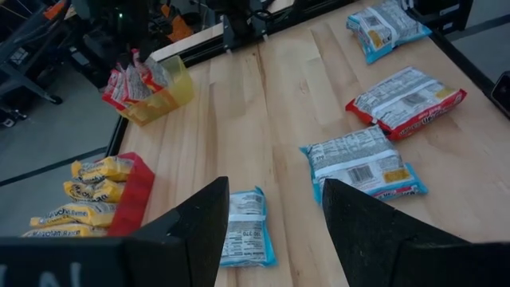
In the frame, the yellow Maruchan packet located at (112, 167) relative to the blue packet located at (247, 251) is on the left.
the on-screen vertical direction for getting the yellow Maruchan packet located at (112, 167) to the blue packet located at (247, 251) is down
